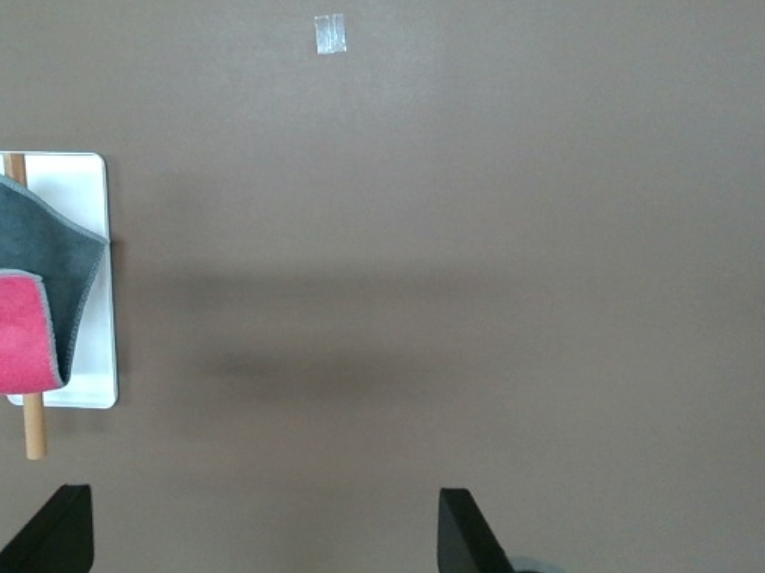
* **gap fingertips the small white tray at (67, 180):** 43.6 cm.
